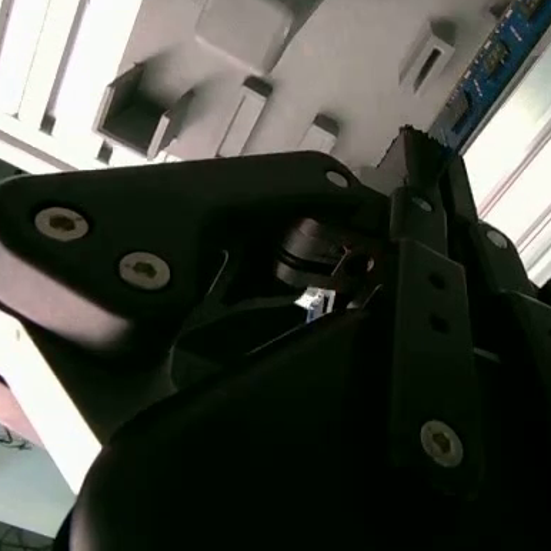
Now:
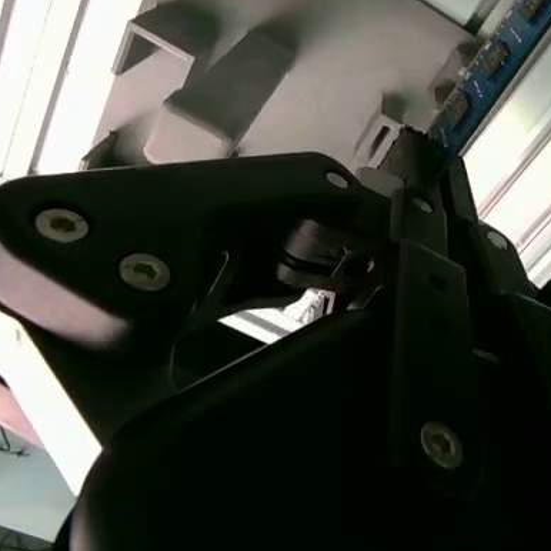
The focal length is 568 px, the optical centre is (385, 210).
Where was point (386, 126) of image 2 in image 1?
[436, 49]
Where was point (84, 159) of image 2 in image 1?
[110, 86]
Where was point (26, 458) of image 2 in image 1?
[28, 452]
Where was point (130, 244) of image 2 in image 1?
on the gripper
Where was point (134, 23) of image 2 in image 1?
out of view
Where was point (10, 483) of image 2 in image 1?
[12, 477]
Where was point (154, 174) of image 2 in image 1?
on the gripper
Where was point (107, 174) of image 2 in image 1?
on the gripper
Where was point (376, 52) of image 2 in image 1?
out of view
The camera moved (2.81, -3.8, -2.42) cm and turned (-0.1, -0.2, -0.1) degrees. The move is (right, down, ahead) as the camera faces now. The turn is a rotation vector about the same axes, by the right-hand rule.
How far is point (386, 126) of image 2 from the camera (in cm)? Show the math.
In image 1: (436, 49)
Lens distortion: small
Corrected for the turn = (436, 49) rotated by (0.1, 0.2, 0.1) degrees = (438, 48)
Parallax in y = 48 - 126 = -78 px
Pixels from centre = 48 - 210 = -162 px
Depth = (focal length * move down - pixels from centre * move ahead) / parallax = (568 * (-3.8) - (-162) * (-2.42)) / (-78) = (-2158.4 - 392.04) / (-78) = -2550.44 / (-78) = 32.7 cm
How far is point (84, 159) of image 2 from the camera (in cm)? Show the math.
In image 1: (110, 86)
Lens distortion: small
Corrected for the turn = (110, 86) rotated by (0.1, 0.2, 0.1) degrees = (113, 85)
Parallax in y = 85 - 159 = -74 px
Pixels from centre = 85 - 210 = -125 px
Depth = (focal length * move down - pixels from centre * move ahead) / parallax = (568 * (-3.8) - (-125) * (-2.42)) / (-74) = (-2158.4 - 302.5) / (-74) = -2460.9 / (-74) = 33.3 cm
